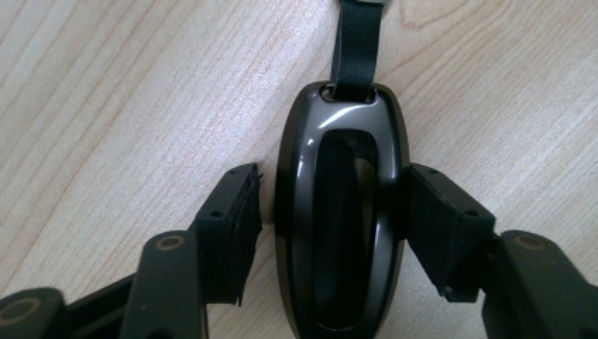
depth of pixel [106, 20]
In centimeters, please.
Pixel [106, 20] sits about 10.0 cm away.
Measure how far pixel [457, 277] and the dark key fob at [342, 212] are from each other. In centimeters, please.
About 3.3 cm.
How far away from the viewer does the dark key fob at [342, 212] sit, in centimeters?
Roughly 8.8 cm from the viewpoint.
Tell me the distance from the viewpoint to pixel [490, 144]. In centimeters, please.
I'd estimate 10.5 cm.
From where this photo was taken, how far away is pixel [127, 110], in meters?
I'd estimate 0.104 m.
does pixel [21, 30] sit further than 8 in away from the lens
no
